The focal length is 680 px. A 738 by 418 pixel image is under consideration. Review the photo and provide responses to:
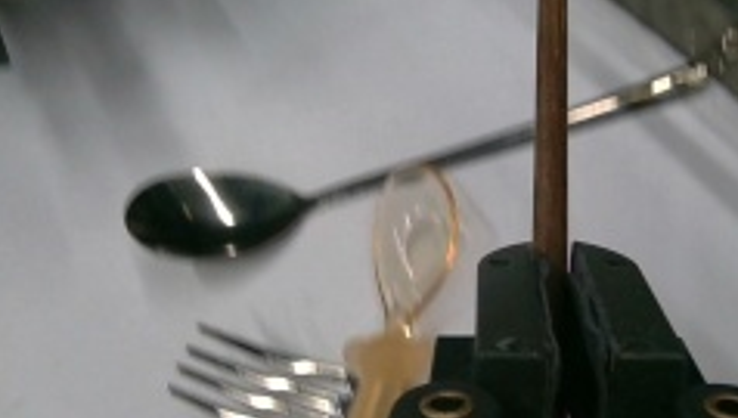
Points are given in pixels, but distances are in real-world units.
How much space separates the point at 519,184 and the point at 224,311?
0.096m

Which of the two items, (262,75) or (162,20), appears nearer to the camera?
(262,75)

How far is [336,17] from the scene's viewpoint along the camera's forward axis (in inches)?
10.67

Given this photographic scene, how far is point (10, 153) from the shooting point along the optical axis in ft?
0.911

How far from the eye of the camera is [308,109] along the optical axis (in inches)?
9.68

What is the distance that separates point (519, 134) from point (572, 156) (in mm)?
19

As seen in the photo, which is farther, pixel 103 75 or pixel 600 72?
pixel 103 75

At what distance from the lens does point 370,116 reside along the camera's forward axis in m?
0.236

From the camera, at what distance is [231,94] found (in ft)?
0.860

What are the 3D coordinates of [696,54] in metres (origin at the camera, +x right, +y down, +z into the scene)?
(0.104, -0.050, 0.203)

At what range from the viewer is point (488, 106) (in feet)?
0.731

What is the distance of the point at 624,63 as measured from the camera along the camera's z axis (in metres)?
0.216

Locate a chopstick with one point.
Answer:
[547,63]

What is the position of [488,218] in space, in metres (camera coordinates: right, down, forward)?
(0.036, 0.003, 0.199)

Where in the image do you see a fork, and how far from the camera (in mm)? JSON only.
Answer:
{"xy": [277, 388], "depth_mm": 188}

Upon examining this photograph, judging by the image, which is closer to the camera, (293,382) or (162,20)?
(293,382)

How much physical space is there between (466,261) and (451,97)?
65mm

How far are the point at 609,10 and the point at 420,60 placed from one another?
69mm

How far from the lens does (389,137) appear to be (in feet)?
0.747
